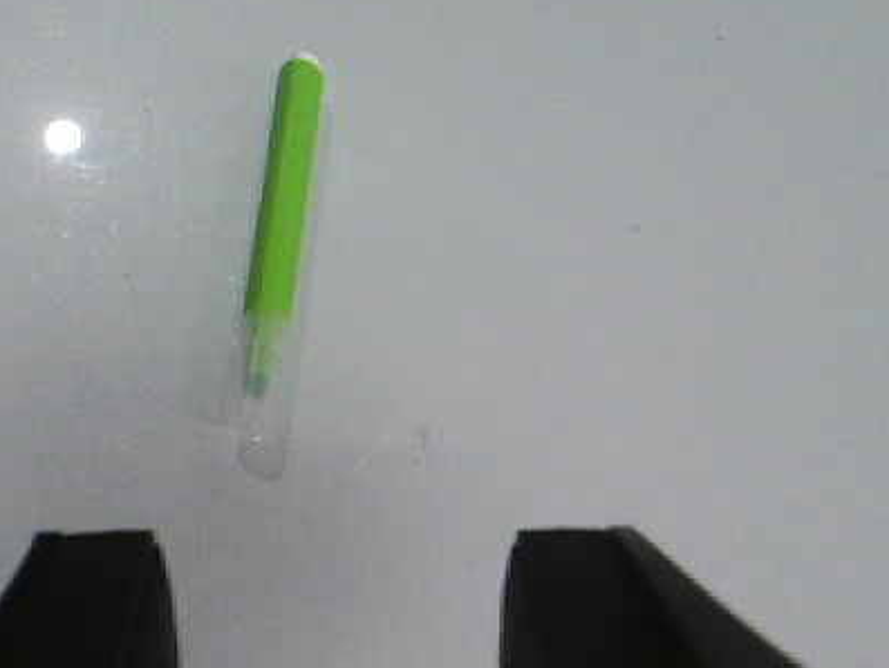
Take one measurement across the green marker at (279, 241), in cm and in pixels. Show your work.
Actual size ≈ 13.4 cm
Edges: (258, 447), (298, 57)
Size in the image = √((298 − 258)² + (447 − 57)²) = 392 px
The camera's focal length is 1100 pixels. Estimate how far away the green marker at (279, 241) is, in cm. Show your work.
Depth = focal length × actual size / size in the image = 1100 × 13.4 / 392 = 37.6 cm
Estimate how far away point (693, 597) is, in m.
0.10
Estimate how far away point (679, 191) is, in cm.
37.8
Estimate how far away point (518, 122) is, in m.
0.39
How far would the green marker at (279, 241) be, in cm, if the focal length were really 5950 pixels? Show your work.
Depth = focal length × actual size / size in the image = 5950 × 13.4 / 392 = 203.4 cm
